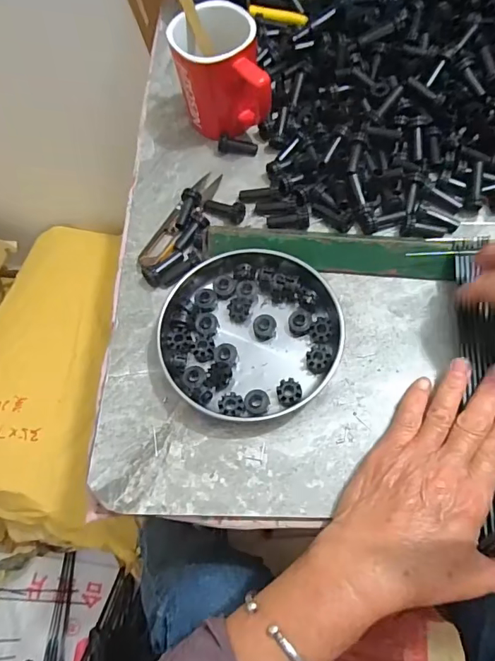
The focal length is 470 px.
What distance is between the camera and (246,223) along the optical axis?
43.5cm

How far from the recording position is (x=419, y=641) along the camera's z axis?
95.8 centimetres

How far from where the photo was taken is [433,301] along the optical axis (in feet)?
1.25

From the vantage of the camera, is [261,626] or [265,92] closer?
[261,626]

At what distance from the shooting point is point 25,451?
836 mm

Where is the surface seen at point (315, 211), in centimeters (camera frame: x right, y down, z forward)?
(6.2, -10.8, 42.6)

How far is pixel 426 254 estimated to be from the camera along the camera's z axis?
381 millimetres

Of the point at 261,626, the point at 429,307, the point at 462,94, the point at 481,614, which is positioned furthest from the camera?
the point at 481,614

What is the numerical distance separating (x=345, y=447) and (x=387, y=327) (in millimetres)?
103

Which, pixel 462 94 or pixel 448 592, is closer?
pixel 448 592

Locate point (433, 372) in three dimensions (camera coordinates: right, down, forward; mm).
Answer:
(142, 32, 355)

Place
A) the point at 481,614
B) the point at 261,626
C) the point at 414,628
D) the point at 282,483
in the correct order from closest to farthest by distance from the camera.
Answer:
the point at 261,626 → the point at 282,483 → the point at 481,614 → the point at 414,628

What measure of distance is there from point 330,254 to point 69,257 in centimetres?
77.4

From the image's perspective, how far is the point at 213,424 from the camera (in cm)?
35.6

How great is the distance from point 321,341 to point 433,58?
298 mm

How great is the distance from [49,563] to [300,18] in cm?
116.7

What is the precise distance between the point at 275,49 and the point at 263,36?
0.075 feet

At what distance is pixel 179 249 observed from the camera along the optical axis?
41.9 cm

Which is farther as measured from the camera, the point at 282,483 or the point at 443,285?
the point at 443,285

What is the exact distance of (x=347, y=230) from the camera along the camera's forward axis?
16.31 inches

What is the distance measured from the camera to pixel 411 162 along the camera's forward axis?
420 mm

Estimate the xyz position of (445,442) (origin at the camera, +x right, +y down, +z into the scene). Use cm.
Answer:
(13.3, 7.5, 31.4)

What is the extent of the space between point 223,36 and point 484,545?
459 mm
